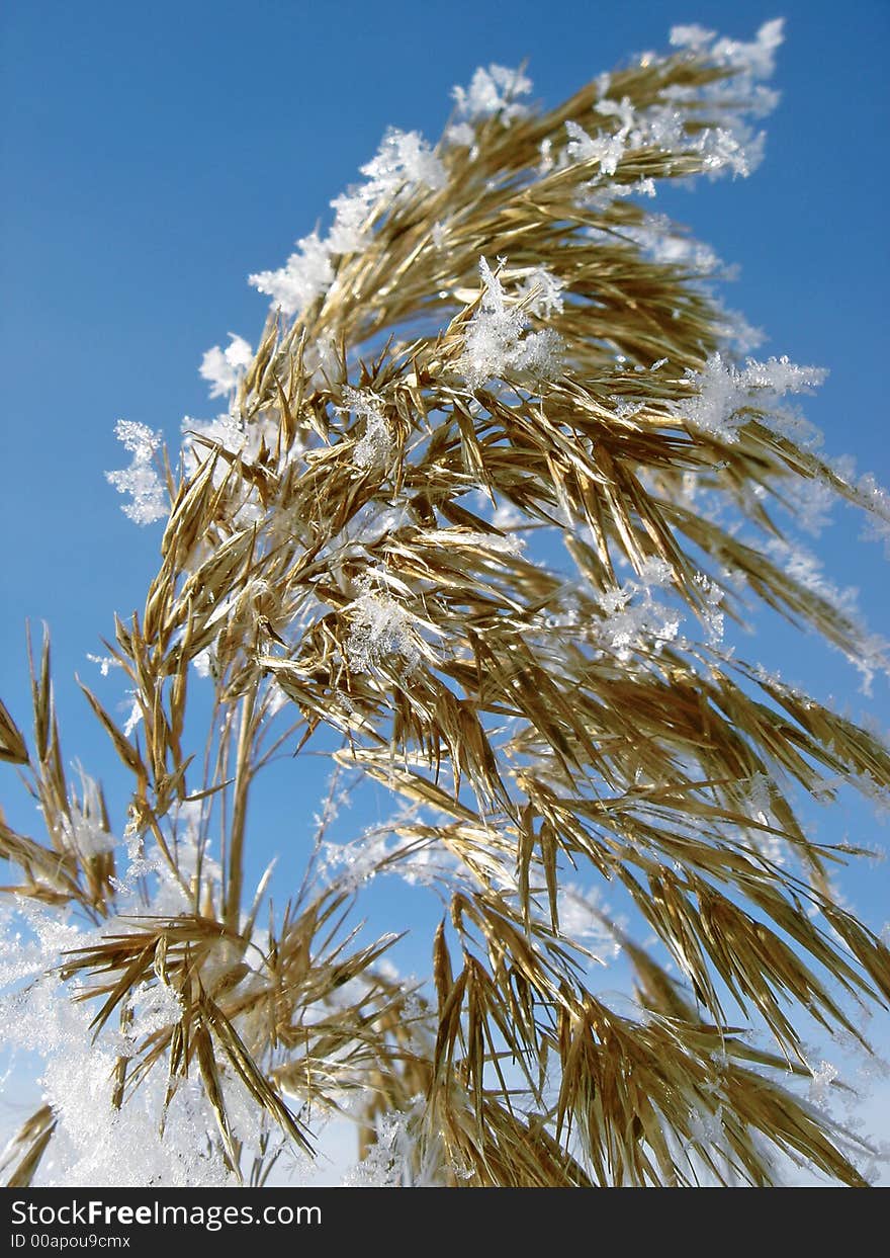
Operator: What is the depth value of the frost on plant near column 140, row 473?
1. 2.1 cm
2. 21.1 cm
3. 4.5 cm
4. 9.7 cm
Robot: 2
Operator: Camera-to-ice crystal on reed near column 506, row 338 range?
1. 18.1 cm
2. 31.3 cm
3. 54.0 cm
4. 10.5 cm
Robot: 1
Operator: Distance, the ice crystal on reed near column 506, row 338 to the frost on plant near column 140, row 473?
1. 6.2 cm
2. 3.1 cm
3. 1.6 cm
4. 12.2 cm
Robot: 1
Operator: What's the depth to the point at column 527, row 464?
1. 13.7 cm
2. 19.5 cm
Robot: 2
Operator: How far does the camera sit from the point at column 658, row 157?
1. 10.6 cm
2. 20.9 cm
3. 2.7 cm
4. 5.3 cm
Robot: 2
